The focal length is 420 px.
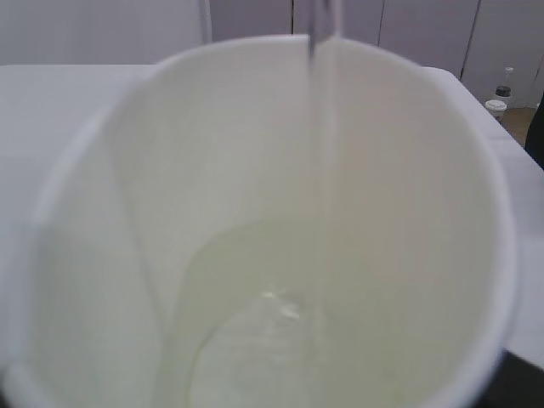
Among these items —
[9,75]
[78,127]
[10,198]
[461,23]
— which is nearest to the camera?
[10,198]

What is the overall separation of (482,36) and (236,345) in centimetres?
202.9

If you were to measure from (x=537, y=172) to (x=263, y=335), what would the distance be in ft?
1.002

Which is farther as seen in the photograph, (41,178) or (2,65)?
(2,65)

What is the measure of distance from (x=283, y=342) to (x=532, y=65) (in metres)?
2.176

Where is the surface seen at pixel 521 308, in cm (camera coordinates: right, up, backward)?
(13.6, -6.5, -23.0)

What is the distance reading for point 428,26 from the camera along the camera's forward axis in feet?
5.832

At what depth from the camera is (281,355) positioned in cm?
14.1

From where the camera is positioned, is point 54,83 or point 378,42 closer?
point 54,83

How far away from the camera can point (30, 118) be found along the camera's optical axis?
0.430 metres

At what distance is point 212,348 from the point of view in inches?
5.64

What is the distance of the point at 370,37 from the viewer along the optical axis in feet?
5.892

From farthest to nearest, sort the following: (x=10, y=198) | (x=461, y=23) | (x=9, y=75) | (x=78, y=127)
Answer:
(x=461, y=23) → (x=9, y=75) → (x=78, y=127) → (x=10, y=198)

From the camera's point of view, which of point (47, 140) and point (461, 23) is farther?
point (461, 23)

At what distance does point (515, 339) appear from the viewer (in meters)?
0.213

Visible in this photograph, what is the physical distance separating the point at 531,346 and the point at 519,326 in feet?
0.039

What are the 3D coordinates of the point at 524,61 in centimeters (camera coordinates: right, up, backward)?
(112.2, 57.1, -187.4)

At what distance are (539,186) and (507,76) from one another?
1.872 m

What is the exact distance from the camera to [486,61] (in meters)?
1.874

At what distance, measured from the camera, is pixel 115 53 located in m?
0.815

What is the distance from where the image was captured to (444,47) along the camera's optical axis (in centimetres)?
182.9

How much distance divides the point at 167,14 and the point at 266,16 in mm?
826

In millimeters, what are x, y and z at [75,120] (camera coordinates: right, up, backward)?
(-200, 71, -429)
